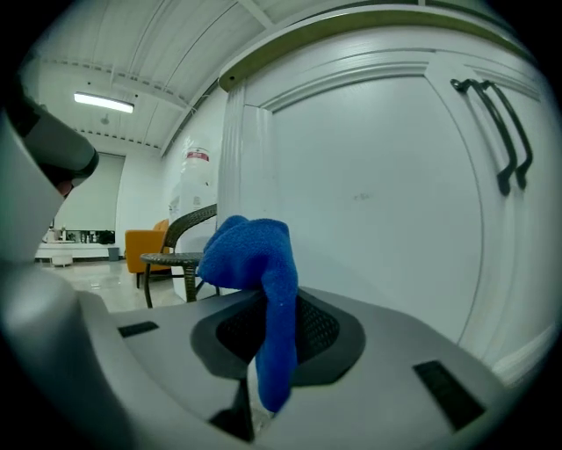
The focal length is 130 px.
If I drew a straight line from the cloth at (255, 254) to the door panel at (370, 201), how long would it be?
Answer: 9.5 centimetres or so.
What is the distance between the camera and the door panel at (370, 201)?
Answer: Its depth is about 9.1 centimetres.
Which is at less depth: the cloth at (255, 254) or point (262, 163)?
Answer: The cloth at (255, 254) is closest.
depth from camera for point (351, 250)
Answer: I'd estimate 9.7 centimetres.
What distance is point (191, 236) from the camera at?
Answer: Its depth is about 78.9 centimetres.
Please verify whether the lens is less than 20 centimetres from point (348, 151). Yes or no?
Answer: Yes
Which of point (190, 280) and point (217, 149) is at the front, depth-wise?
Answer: Point (190, 280), I think.
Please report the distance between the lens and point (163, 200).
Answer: It's roughly 231.7 centimetres from the lens.
